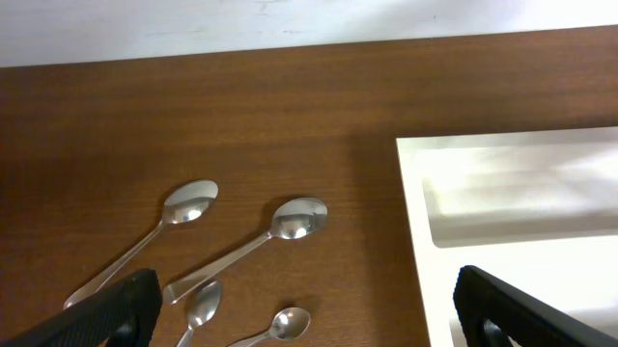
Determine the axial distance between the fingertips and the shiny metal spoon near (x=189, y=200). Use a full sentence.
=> The gripper's remaining advance to be level with the shiny metal spoon near (x=189, y=200) is 8.8 inches.
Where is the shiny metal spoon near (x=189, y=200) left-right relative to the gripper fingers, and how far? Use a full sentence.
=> The left/right displacement of the shiny metal spoon near (x=189, y=200) relative to the tool tip is 5.2 inches to the left.
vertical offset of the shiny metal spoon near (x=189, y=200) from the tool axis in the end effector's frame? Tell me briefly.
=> Go 4.1 inches down.
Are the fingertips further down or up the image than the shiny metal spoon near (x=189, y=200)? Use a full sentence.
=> The fingertips are further down in the image.
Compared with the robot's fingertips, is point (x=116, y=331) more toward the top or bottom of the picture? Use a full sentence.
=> Point (x=116, y=331) is nearer the bottom of the picture than the robot's fingertips.
